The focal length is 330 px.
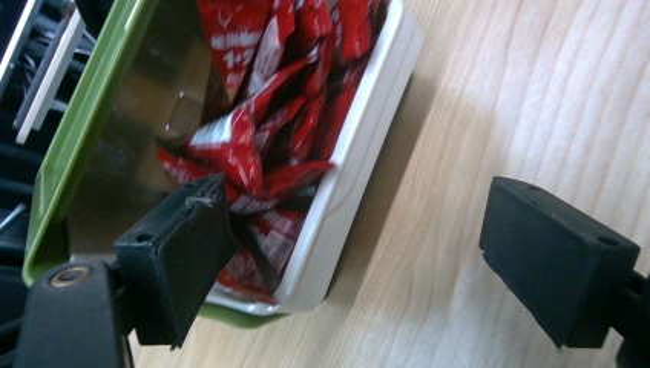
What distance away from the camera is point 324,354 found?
17.5 cm

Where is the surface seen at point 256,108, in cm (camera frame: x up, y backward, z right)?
(2.8, -12.3, -2.5)

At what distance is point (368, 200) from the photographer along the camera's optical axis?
0.186 m

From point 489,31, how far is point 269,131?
0.406 feet

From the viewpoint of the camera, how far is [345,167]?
12.4cm

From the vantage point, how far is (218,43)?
0.424 feet

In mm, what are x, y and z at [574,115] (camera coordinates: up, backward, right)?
(27, -128, 97)

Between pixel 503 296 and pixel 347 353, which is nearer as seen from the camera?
pixel 503 296

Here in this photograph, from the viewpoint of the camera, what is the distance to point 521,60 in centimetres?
14.9

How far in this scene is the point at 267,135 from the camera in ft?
0.415

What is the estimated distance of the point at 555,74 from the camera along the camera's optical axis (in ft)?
0.451

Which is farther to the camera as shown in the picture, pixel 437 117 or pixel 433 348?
pixel 437 117

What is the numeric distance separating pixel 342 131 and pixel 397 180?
0.063 meters

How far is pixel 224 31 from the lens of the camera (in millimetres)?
128

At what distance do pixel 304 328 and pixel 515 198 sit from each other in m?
0.144

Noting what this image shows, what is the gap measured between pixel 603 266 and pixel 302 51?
0.114 metres

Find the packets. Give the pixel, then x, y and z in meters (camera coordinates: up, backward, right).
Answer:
(269, 131), at (0.020, -0.127, -0.021)
